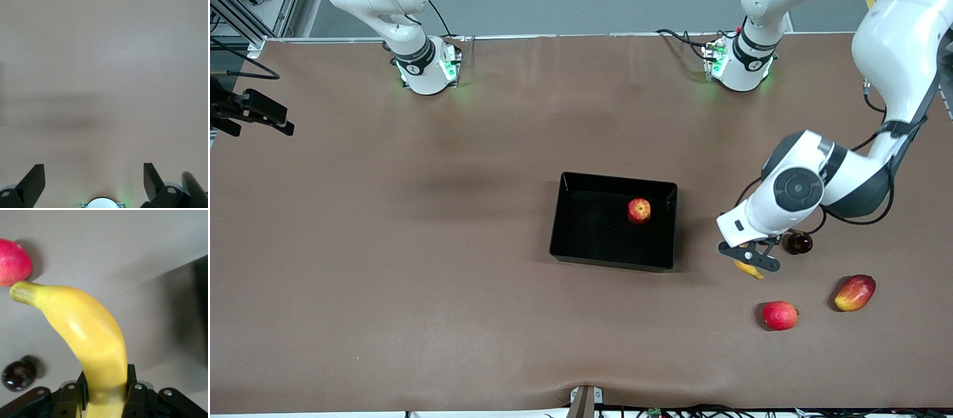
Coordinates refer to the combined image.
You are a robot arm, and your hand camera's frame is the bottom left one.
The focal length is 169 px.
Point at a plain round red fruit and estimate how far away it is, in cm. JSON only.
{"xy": [3, 262], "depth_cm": 25.0}
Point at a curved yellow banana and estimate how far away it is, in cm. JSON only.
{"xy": [86, 335], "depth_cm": 11.7}
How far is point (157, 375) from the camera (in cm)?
34.5
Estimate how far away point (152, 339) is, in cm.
32.7
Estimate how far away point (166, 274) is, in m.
0.296
